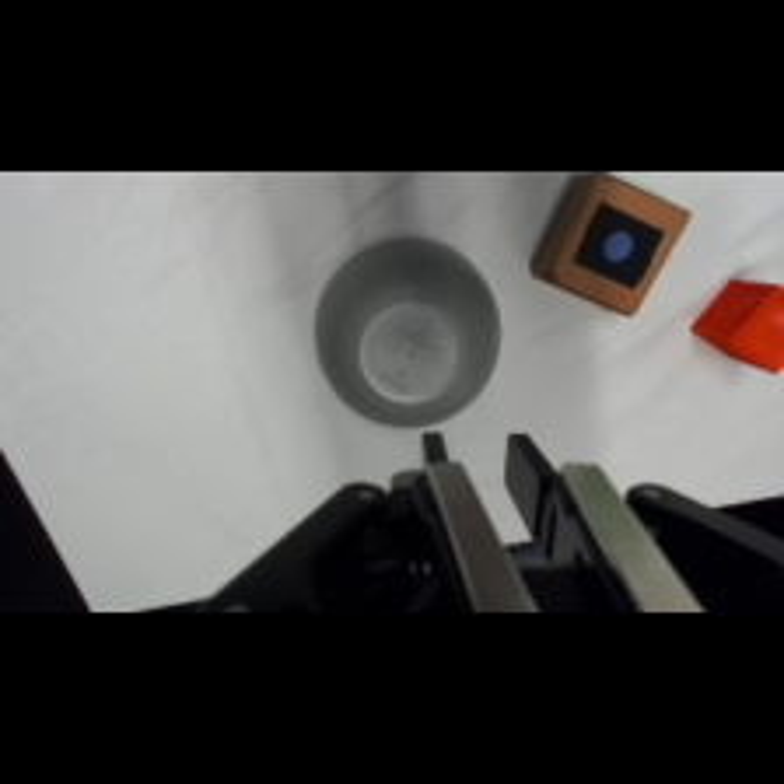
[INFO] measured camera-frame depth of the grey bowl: 13.3 inches
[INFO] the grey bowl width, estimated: 6.3 inches
